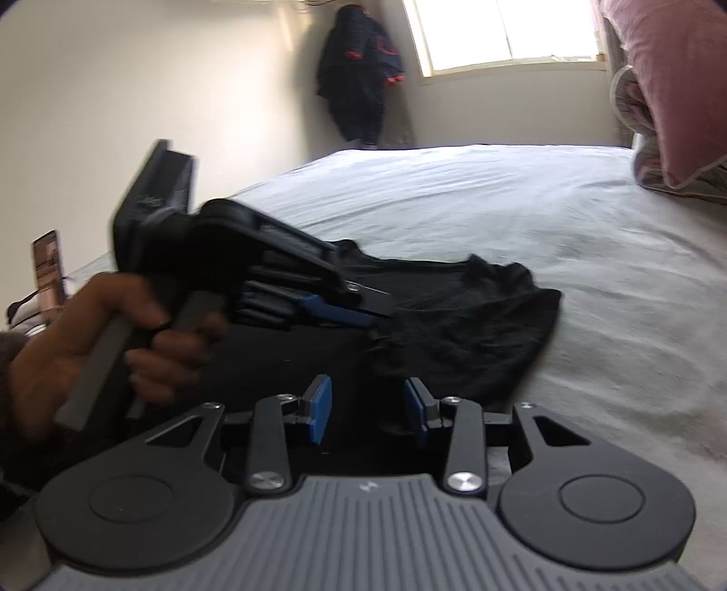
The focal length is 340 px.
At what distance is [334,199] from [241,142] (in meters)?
1.562

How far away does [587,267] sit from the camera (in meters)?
0.265

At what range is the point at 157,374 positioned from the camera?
162mm

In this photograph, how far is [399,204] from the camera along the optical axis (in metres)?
0.584

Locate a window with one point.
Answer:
(505,32)

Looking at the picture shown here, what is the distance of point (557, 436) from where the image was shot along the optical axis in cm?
7.3

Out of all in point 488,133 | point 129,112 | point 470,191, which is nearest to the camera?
point 470,191

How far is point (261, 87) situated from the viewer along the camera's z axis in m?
1.890

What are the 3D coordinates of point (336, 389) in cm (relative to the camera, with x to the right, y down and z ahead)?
(-1.7, 5.0, 19.2)

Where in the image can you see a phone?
(47, 268)

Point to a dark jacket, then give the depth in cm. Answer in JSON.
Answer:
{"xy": [358, 77], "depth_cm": 200.5}

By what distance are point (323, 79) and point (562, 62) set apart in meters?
1.681

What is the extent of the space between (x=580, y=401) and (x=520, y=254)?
20.0 cm

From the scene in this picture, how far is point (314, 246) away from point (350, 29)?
2557mm

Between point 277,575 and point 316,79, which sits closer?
point 277,575

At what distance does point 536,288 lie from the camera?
243 millimetres

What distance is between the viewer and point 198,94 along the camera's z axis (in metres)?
1.576

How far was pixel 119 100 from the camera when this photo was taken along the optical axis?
3.993 ft

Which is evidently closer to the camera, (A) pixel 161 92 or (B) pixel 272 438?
(B) pixel 272 438

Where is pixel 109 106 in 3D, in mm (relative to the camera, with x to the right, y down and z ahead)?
(-1369, -1047, 1182)
